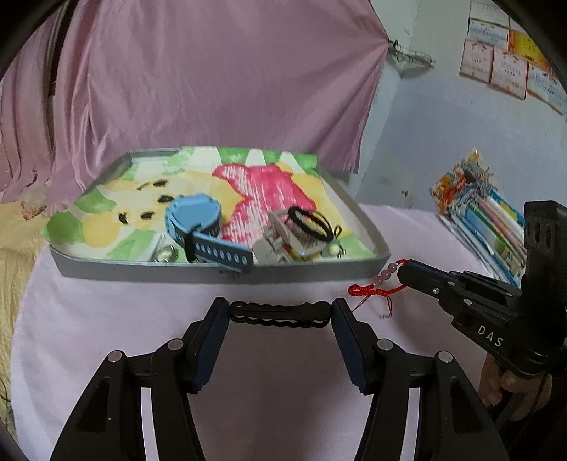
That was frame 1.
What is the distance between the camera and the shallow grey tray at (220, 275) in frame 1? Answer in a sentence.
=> From the lens, the shallow grey tray at (220, 275) in frame 1 is about 16.7 cm away.
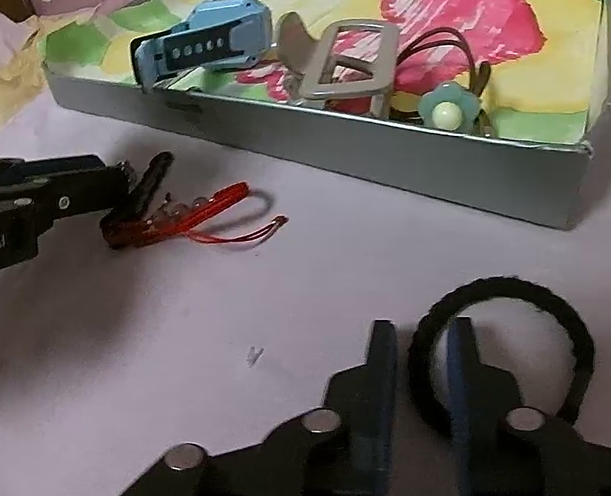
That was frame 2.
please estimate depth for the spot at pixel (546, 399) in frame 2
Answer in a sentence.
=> The camera sees the spot at pixel (546, 399) in frame 2 at a depth of 10.6 cm.
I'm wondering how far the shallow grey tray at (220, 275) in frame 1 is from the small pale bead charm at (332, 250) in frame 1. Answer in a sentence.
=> The small pale bead charm at (332, 250) in frame 1 and the shallow grey tray at (220, 275) in frame 1 are 11.8 cm apart.
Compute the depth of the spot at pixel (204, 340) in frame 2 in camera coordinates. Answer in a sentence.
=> The spot at pixel (204, 340) in frame 2 has a depth from the camera of 14.5 cm.
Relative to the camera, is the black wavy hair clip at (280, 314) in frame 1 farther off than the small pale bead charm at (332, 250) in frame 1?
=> No.
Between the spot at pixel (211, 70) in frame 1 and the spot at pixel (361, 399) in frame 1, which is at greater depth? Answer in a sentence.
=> Of the pair the spot at pixel (211, 70) in frame 1 and the spot at pixel (361, 399) in frame 1, the one farther out is the spot at pixel (211, 70) in frame 1.
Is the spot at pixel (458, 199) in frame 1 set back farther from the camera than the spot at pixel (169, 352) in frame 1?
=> Yes.
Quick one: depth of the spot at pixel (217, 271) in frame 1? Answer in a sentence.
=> The distance between the lens and the spot at pixel (217, 271) in frame 1 is 16.2 cm.
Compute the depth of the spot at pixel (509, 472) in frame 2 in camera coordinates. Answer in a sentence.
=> Seen from the camera, the spot at pixel (509, 472) in frame 2 lies at a depth of 5.9 cm.
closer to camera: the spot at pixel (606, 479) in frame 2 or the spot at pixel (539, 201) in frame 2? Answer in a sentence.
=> Looking at the spot at pixel (606, 479) in frame 2 and the spot at pixel (539, 201) in frame 2, the camera sits closer to the spot at pixel (606, 479) in frame 2.
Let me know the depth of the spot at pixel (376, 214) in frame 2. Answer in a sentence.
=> The z-distance from the camera to the spot at pixel (376, 214) in frame 2 is 16.2 cm.
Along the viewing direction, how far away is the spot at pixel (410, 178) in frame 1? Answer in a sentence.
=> The spot at pixel (410, 178) in frame 1 has a depth from the camera of 105.6 cm.
